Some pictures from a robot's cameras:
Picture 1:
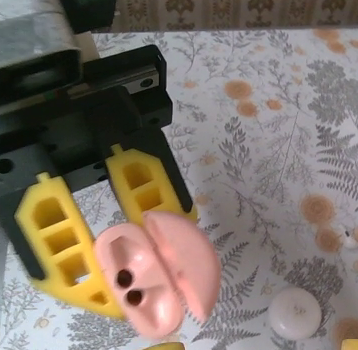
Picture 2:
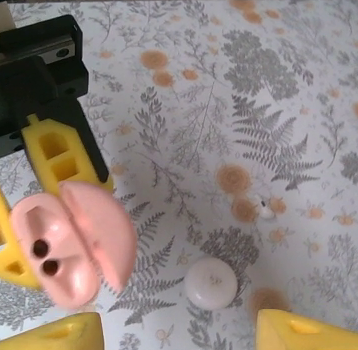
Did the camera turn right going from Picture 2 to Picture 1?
no
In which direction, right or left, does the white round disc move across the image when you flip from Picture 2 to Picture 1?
right
